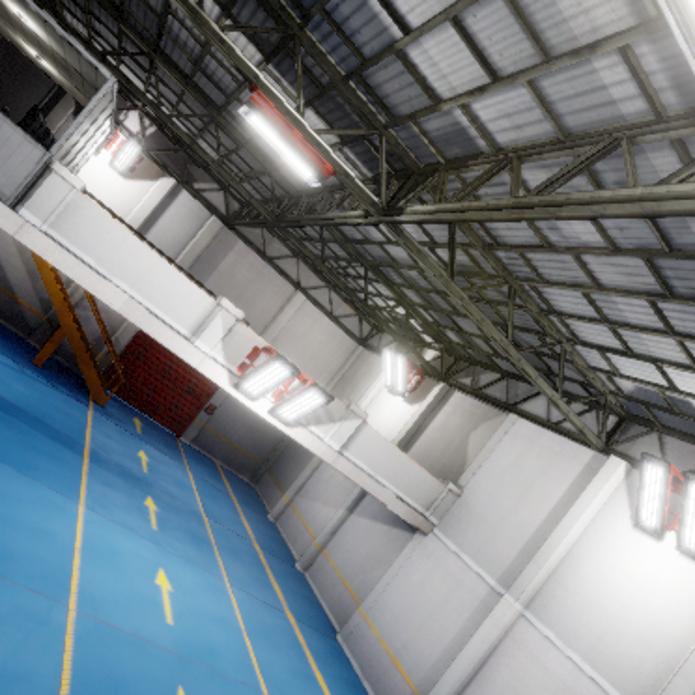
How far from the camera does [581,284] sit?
33.0 feet

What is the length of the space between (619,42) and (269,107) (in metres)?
5.50

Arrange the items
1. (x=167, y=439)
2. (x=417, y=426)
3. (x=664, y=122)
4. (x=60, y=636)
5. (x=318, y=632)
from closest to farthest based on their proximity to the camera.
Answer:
1. (x=664, y=122)
2. (x=60, y=636)
3. (x=318, y=632)
4. (x=417, y=426)
5. (x=167, y=439)

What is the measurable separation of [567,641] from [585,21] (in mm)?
10403

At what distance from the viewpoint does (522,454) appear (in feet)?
50.1

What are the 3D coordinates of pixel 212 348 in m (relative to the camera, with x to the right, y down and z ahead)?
(-2.84, 0.12, 13.05)

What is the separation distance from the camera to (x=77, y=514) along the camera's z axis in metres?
12.3

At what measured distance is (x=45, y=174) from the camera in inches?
457

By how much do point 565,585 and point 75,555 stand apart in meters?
9.60

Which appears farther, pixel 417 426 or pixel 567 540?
pixel 417 426

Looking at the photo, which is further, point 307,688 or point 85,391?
point 85,391

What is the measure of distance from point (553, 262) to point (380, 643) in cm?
1039

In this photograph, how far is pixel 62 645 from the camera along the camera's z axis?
8164 millimetres

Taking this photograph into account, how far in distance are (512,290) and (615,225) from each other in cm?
389

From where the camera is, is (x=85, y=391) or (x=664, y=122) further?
(x=85, y=391)

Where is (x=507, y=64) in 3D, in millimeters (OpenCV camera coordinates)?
(1830, -3121, 7065)

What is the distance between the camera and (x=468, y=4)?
6.66 meters

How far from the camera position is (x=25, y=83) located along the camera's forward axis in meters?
21.8

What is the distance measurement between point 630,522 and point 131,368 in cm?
1932

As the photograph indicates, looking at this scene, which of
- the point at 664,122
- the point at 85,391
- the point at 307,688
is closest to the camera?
the point at 664,122

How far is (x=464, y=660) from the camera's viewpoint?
39.7ft

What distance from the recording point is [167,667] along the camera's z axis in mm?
9280

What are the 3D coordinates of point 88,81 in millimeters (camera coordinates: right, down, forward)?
(-5235, -5321, 13392)
